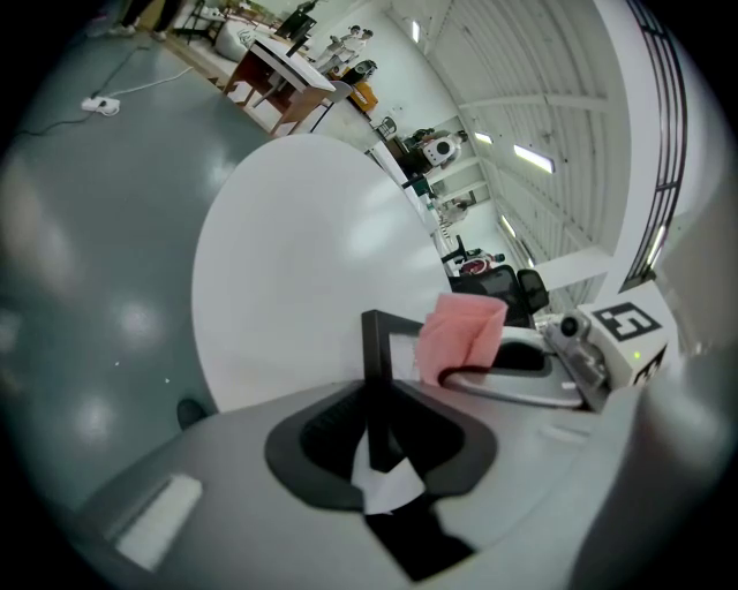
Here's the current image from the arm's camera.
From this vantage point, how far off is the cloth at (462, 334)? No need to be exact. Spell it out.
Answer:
one hundred five millimetres
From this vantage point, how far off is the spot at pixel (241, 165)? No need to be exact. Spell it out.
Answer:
eighty-one millimetres
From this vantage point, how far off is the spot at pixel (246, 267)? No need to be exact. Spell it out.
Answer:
seventy-six millimetres
